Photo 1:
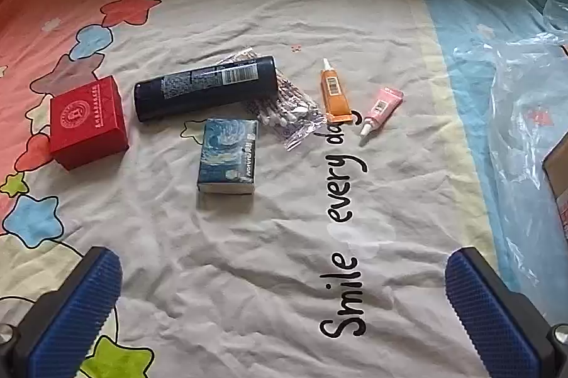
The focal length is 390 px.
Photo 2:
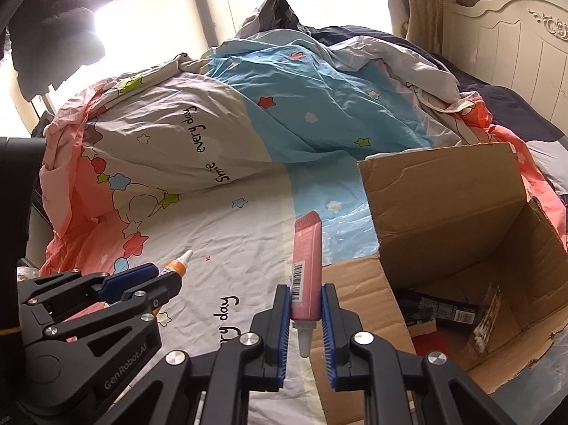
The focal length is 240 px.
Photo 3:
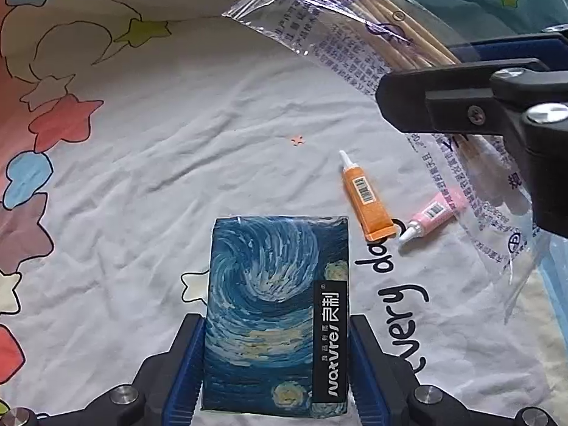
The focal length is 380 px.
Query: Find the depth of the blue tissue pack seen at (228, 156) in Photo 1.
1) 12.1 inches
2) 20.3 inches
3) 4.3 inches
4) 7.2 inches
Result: 1
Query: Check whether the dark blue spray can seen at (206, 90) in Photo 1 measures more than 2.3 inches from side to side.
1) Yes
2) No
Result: 2
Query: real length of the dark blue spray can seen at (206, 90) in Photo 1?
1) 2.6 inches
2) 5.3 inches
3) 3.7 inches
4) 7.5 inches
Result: 2
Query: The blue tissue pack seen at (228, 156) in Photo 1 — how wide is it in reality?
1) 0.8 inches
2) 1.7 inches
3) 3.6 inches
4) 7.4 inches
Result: 2
